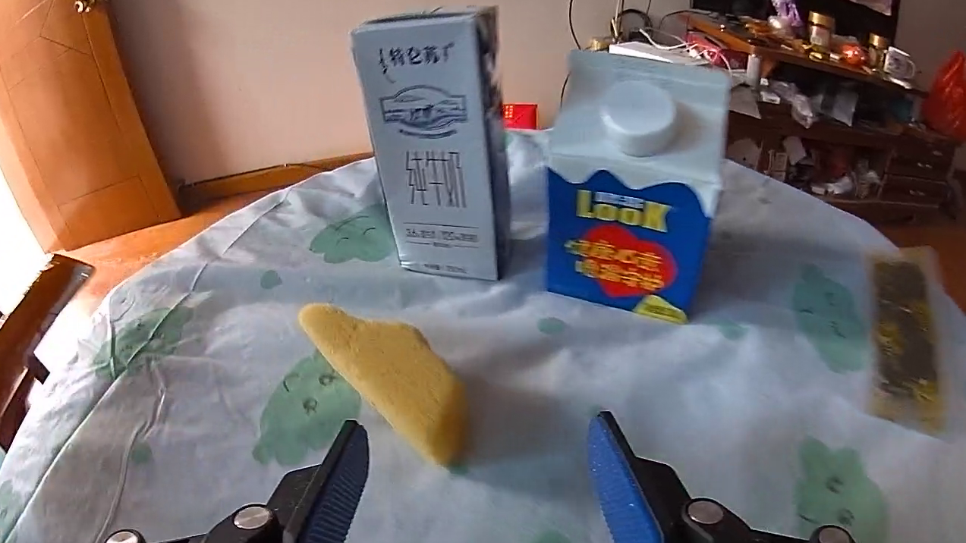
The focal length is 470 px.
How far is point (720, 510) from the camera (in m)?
0.072
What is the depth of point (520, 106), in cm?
131.1
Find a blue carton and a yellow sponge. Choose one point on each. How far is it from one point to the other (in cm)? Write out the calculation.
Blue carton: at (640, 130), depth ~ 15.6 cm
Yellow sponge: at (388, 362), depth ~ 16.4 cm
Gap across the image ~ 12.5 cm
Depth gap = 16.4 - 15.6 = 0.8 cm
Distance = sqrt(gap across the image**2 + depth gap**2) = sqrt(12.5**2 + 0.8**2) = 12.5 cm
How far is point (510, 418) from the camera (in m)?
0.176
